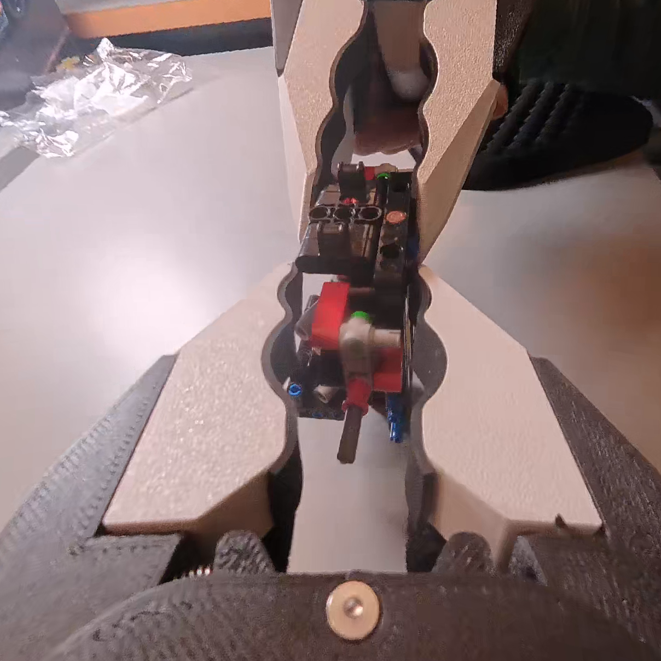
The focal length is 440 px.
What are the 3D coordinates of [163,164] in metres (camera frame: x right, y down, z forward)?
(-0.157, -0.160, 0.420)

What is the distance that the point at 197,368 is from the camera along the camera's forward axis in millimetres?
93

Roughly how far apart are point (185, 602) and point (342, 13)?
0.18 m

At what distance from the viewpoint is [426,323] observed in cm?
10.3

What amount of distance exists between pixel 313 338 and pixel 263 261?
19.6cm

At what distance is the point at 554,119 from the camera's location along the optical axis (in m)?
0.33

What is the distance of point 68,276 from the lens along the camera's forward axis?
0.33 metres

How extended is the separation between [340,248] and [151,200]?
1.029 ft

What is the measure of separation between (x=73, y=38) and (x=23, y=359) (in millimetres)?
553

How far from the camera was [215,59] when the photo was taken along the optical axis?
0.60m

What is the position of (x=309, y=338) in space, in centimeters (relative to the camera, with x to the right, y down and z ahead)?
(-0.5, 0.1, 12.2)

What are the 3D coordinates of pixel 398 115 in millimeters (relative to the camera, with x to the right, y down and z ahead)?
(33, -105, 206)

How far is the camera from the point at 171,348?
0.876ft

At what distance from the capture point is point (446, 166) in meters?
0.14

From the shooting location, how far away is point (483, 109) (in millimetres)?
139

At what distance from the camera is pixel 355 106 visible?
196mm
